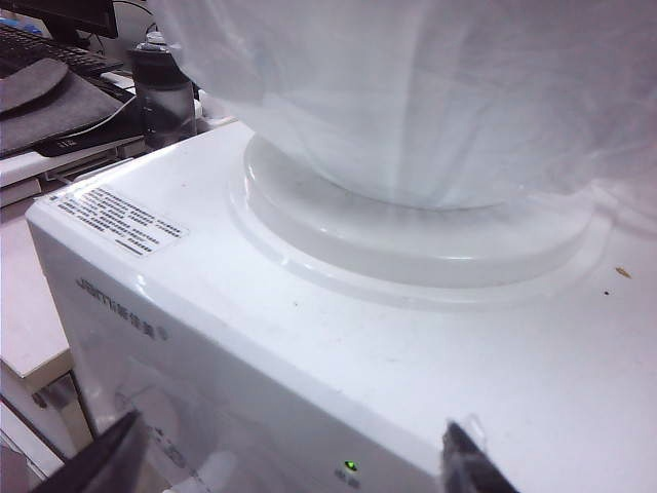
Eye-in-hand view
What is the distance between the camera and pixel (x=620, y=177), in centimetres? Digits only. 16.9
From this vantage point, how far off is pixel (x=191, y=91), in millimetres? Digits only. 623
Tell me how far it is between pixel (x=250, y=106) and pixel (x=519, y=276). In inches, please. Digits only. 5.2
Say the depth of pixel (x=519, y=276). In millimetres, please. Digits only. 204
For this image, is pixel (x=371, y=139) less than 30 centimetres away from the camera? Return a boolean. true
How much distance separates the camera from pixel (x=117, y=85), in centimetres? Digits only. 81.3
